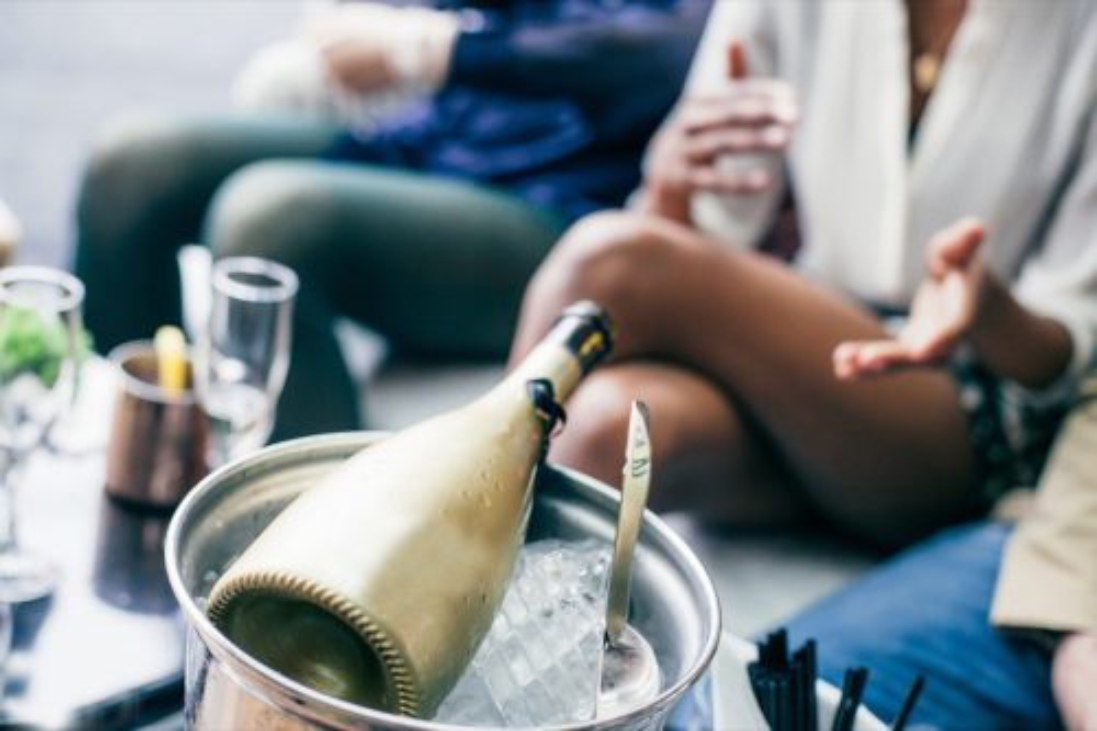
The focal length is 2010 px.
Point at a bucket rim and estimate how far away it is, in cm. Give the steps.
Location: (393, 721)
Edge pixels: (170, 580), (718, 633)
Span in pixels = √((718 - 170)² + (633 - 580)²) = 551 px
True span ≈ 20.6 cm
Depth = focal length × true span / span in pixels = 2010 × 20.6 / 551 = 75.1 cm
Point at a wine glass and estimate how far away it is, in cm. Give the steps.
Location: (244, 354)
Edge pixels: (227, 462), (257, 257)
Span in pixels = √((257 - 227)² + (462 - 257)²) = 207 px
True span ≈ 12.7 cm
Depth = focal length × true span / span in pixels = 2010 × 12.7 / 207 = 123.3 cm
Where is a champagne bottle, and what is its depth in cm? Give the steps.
Location: (406, 541)
Edge pixels: (284, 672), (608, 325)
Span in pixels = √((608 - 284)² + (672 - 325)²) = 475 px
True span ≈ 19.3 cm
Depth = focal length × true span / span in pixels = 2010 × 19.3 / 475 = 81.7 cm
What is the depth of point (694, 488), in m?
1.329
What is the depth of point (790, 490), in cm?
139.7
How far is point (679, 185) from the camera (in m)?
1.445
